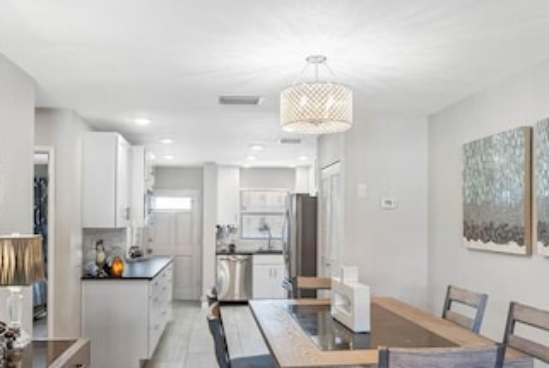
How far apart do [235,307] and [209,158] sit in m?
2.40

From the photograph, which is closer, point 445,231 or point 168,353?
point 445,231

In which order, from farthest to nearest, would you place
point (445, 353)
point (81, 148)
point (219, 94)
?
point (81, 148) > point (219, 94) > point (445, 353)

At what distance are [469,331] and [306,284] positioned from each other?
1.35 meters

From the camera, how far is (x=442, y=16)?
2.60 m

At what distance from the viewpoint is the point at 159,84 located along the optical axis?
3860 mm

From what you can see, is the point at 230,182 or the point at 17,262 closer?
the point at 17,262

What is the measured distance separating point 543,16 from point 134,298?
3.88 metres

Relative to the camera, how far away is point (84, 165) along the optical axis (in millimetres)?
5131

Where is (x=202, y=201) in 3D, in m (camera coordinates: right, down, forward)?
(-1.23, 0.31, 9.08)

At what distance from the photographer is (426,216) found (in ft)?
16.2

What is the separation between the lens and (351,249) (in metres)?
4.93

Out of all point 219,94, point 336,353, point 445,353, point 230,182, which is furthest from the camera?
point 230,182

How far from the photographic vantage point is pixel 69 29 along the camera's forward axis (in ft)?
9.15

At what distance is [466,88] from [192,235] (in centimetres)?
613

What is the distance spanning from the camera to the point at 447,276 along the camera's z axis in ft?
14.7

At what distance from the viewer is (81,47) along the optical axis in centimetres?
306

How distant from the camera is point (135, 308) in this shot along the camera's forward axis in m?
4.86

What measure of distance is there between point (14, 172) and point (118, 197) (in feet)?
6.39

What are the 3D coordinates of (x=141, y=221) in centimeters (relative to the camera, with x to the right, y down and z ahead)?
(-162, 47, 642)

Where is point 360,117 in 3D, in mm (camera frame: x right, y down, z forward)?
(777, -596, 4952)

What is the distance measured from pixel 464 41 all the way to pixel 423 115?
203cm

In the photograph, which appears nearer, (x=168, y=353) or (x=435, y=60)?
(x=435, y=60)
